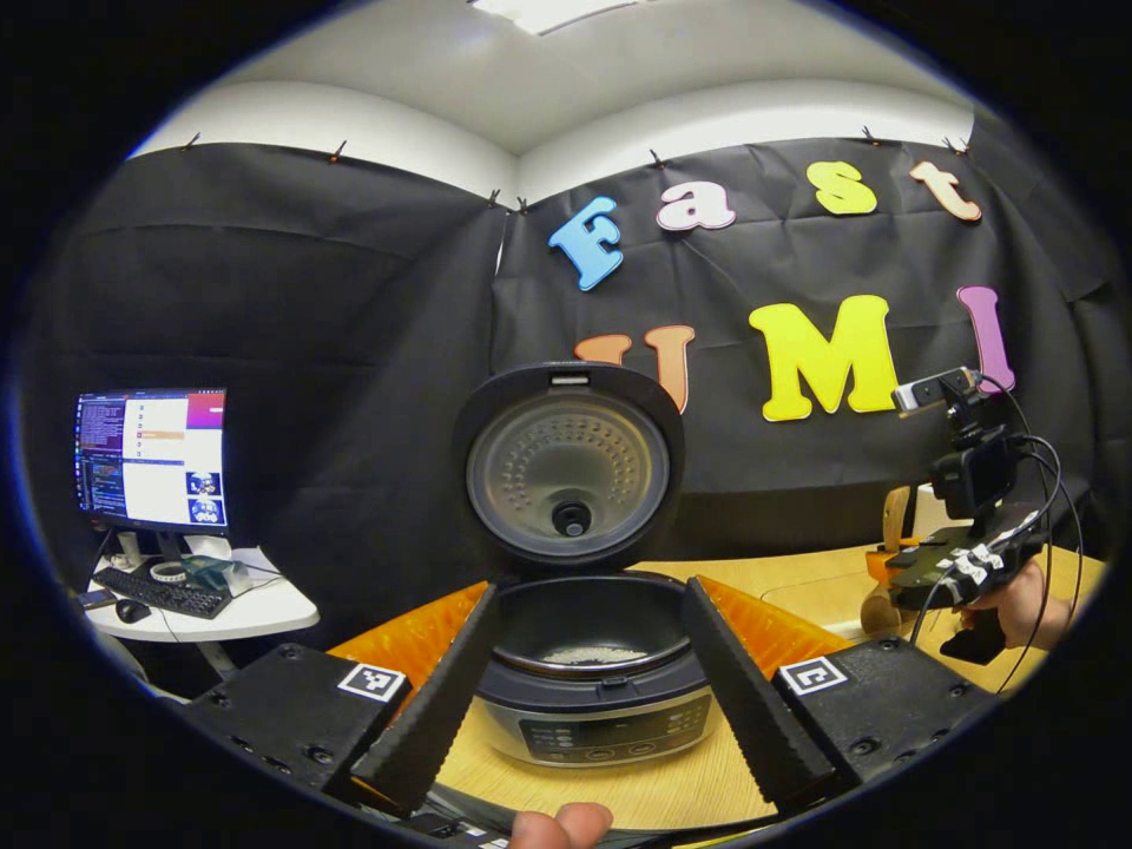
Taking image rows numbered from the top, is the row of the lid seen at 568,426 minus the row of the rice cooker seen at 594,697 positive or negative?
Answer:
negative
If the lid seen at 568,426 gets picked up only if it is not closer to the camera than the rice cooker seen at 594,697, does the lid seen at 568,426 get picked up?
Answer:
yes
